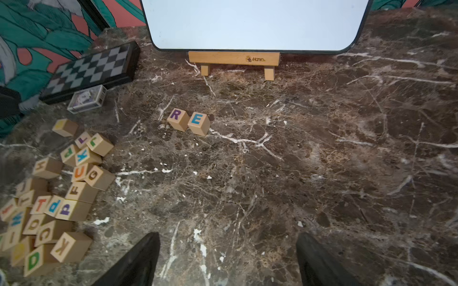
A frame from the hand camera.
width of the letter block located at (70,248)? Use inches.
1.7 inches
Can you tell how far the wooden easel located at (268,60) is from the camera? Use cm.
30.3 centimeters
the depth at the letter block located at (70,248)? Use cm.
24.1 centimeters
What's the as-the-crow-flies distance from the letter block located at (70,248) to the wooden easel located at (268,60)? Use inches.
17.2 inches
